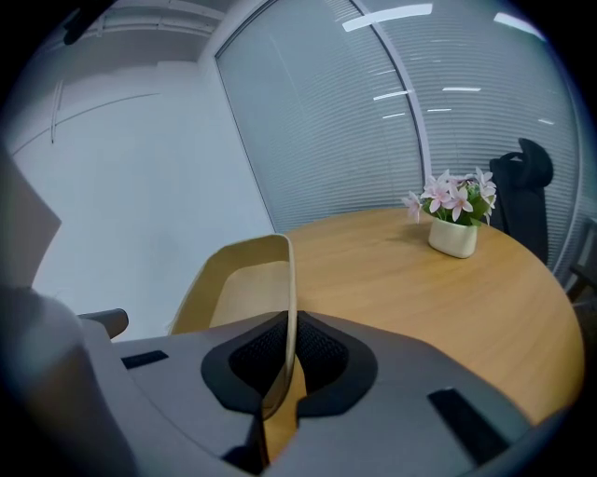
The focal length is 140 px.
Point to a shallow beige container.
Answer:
(237, 289)

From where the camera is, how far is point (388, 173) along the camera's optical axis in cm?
56.4

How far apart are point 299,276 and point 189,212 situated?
2.961 ft

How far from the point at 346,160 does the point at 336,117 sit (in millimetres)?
221

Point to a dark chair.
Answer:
(518, 185)

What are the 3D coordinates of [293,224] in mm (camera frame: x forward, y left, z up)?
(1026, 39, 115)

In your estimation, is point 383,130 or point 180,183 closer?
point 383,130

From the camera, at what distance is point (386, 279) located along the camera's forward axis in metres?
0.251

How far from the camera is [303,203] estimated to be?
0.896m

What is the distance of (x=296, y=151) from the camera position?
739 mm

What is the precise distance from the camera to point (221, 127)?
2.751 feet

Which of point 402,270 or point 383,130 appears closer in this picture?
point 402,270

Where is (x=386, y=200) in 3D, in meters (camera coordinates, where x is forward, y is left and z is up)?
(0.628, -0.441, 0.196)

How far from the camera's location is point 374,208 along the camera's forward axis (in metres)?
0.680

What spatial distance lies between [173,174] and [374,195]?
122.6 cm

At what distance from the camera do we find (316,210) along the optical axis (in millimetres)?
870

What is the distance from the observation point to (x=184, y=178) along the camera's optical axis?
756mm

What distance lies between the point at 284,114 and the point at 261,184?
20.01 inches

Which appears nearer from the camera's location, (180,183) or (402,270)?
(402,270)
